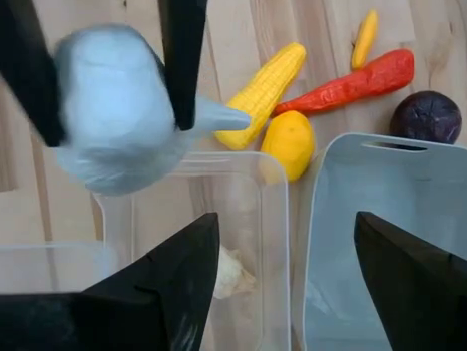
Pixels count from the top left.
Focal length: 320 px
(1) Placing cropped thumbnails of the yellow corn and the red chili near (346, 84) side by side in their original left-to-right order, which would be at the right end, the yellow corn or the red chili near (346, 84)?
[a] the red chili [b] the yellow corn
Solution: a
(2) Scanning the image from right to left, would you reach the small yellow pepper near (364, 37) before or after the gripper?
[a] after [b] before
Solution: b
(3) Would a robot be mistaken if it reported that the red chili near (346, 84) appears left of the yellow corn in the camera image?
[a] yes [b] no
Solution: a
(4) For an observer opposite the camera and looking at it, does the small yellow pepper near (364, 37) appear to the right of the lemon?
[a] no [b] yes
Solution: a
